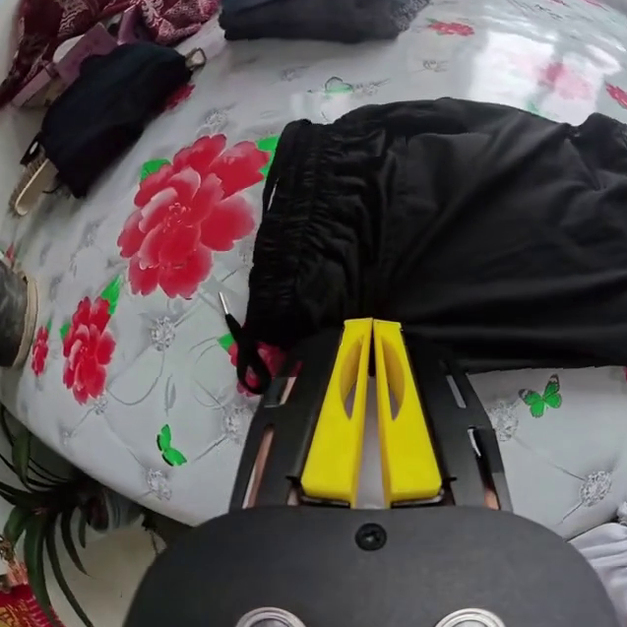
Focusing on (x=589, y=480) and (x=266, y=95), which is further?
(x=266, y=95)

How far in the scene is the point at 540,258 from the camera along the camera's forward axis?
6.55 inches

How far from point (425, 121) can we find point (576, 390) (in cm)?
27.8

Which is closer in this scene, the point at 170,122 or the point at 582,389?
the point at 582,389

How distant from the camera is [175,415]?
23.5 centimetres

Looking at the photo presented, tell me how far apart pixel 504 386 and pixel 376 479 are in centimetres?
12.0

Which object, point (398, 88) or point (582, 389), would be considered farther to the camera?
point (398, 88)

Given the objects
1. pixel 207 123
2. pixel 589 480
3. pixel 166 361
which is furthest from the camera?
pixel 207 123

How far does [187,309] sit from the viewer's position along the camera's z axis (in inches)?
10.18

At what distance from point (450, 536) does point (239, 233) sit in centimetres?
26.9

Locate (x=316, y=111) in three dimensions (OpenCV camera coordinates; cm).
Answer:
(-0.8, -23.4, 27.8)

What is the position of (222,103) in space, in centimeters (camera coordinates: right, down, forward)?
(-14.5, -29.4, 32.9)

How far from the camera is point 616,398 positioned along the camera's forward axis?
13.4cm

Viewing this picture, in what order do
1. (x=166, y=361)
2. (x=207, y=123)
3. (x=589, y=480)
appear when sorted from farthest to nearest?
(x=207, y=123), (x=166, y=361), (x=589, y=480)

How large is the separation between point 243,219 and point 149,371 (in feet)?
0.574

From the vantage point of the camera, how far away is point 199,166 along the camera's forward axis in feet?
0.986

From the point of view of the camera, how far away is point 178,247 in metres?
0.279

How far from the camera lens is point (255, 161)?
0.277 metres

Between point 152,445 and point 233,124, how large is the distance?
37.1cm

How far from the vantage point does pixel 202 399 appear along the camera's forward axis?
0.231 meters

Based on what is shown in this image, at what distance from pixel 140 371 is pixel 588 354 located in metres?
0.415

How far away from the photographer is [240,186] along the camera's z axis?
273 mm

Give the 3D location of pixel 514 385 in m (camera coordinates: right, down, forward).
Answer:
(0.150, 0.055, 0.168)
